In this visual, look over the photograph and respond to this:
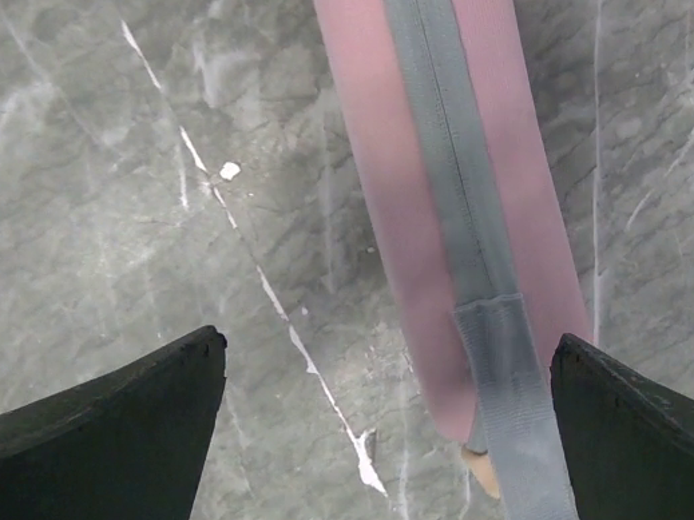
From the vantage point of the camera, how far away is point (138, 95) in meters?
0.219

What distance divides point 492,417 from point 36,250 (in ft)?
0.601

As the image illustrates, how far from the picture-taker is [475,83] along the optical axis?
140mm

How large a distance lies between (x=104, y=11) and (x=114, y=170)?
5.5cm

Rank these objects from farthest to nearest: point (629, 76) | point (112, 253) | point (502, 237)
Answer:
point (112, 253) → point (629, 76) → point (502, 237)

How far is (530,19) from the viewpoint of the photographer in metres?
0.204

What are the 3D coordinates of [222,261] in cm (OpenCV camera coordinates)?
(-4.8, 0.1, 23.2)

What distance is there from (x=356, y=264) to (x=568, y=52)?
0.369ft

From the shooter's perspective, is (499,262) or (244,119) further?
(244,119)

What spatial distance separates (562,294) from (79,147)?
180 millimetres

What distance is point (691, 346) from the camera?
229mm

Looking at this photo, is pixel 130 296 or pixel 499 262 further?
pixel 130 296

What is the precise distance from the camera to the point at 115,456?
0.098 m

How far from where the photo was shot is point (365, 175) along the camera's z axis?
0.160 meters

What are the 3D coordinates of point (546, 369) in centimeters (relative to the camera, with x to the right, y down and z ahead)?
(5.6, 3.1, 15.7)

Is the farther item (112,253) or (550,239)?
(112,253)

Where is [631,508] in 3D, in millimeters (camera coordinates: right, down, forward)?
(47, 41, 89)

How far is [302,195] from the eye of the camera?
22.4 cm

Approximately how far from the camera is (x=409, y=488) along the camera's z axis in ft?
0.824

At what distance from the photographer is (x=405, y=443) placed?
0.808ft

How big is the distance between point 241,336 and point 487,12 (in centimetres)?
15.6

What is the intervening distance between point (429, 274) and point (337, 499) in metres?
0.144

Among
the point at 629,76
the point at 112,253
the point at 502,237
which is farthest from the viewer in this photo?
the point at 112,253
